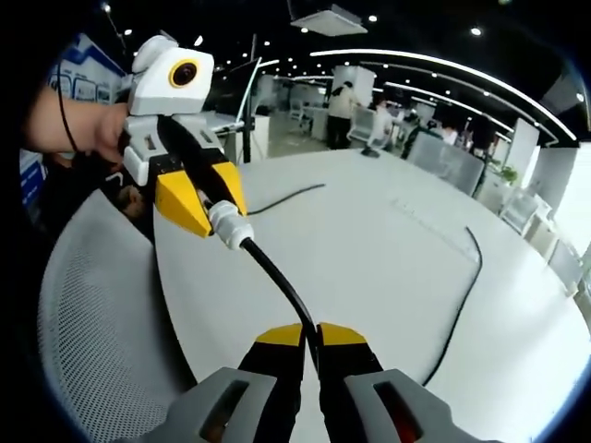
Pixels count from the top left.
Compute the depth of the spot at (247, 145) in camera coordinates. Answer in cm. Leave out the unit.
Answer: 74.3
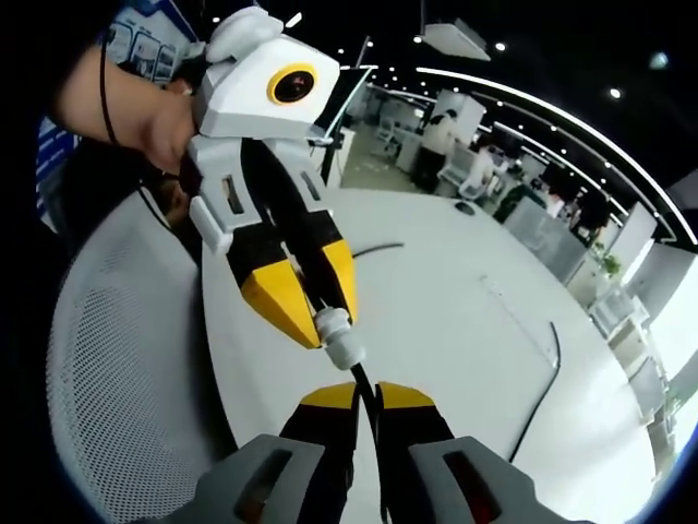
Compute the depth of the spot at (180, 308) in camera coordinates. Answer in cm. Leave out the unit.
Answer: 24.7
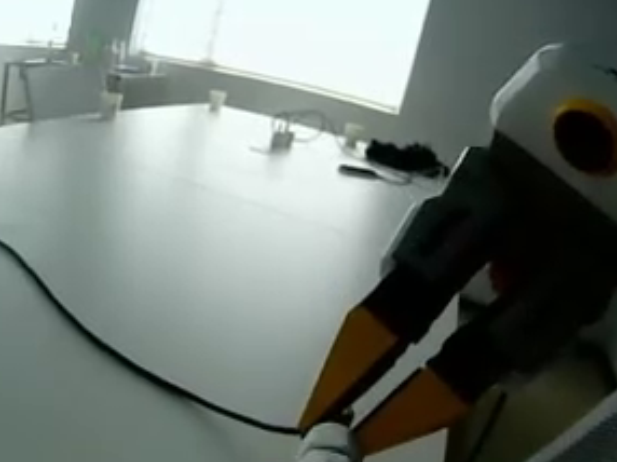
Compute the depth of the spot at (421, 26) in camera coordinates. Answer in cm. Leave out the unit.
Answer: 224.0
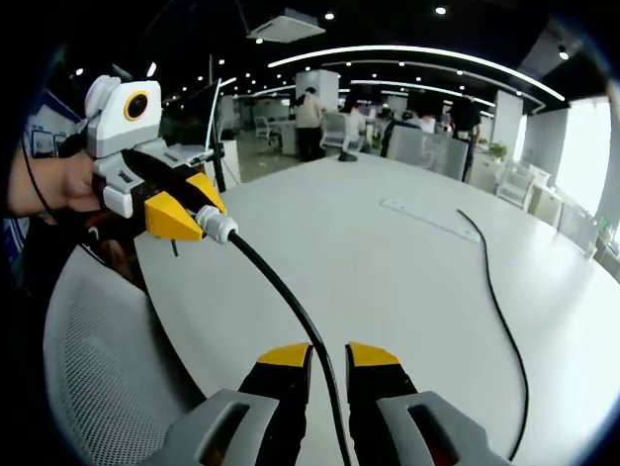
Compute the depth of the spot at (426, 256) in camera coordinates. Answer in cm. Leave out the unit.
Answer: 37.0
